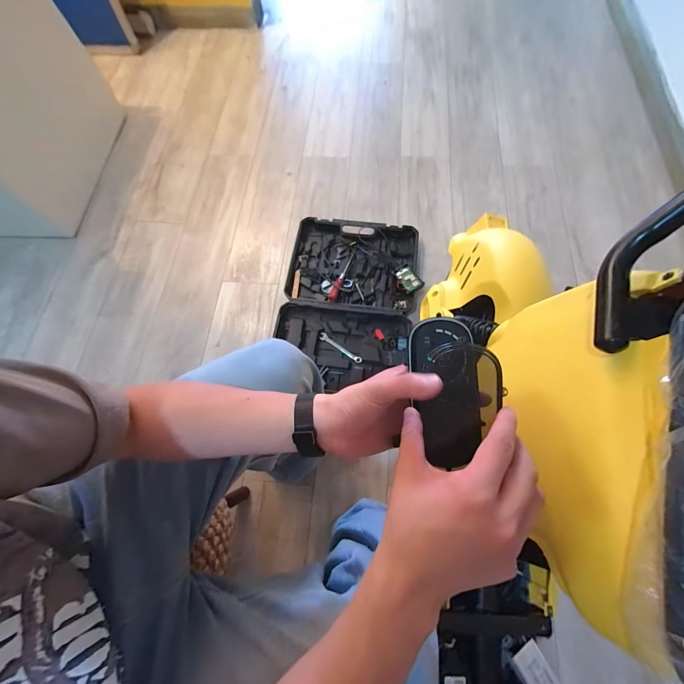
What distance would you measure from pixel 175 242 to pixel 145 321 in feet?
0.998

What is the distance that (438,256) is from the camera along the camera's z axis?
104.5cm

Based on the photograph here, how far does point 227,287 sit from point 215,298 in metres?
0.054

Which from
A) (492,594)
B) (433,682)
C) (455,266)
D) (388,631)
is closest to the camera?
(388,631)

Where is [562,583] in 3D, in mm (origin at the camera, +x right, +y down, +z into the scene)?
(226, 248, 310)

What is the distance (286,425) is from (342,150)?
1.254m

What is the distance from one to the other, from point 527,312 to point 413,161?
100.9 centimetres

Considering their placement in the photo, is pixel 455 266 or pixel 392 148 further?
pixel 392 148

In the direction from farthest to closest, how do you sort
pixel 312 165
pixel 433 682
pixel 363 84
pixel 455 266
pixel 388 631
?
pixel 363 84
pixel 312 165
pixel 455 266
pixel 433 682
pixel 388 631

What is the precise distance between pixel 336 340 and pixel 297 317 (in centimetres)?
14.4

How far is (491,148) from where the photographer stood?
1.192 metres

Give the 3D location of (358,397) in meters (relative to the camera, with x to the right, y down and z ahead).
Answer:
(0.015, 0.052, 0.281)

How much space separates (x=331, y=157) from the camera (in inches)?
45.81

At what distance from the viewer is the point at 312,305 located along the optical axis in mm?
951

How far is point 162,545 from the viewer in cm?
36.3

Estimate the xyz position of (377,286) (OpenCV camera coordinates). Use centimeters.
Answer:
(11.6, -17.9, 98.3)

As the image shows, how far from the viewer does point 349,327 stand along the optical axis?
0.938m

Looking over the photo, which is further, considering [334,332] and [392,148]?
[392,148]

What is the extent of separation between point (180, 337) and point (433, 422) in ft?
3.075

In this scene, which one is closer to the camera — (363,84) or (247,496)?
(247,496)

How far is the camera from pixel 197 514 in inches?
15.15

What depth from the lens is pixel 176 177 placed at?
3.968ft

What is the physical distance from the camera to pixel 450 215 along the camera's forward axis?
1.066m
